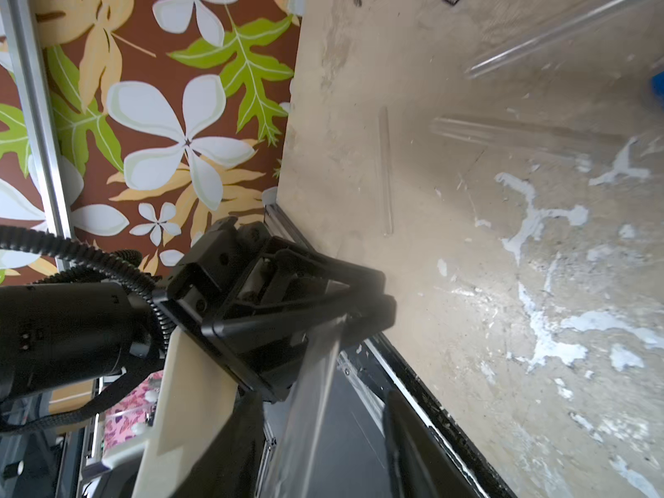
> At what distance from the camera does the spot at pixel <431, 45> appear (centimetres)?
around 29.5 centimetres
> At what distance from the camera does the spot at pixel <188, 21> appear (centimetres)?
around 47.5 centimetres
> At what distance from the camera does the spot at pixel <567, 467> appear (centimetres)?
around 22.3 centimetres
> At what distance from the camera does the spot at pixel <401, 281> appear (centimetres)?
around 35.1 centimetres
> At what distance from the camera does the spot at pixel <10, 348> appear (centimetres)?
around 12.5 centimetres
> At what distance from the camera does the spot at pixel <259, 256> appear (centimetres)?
around 16.4 centimetres
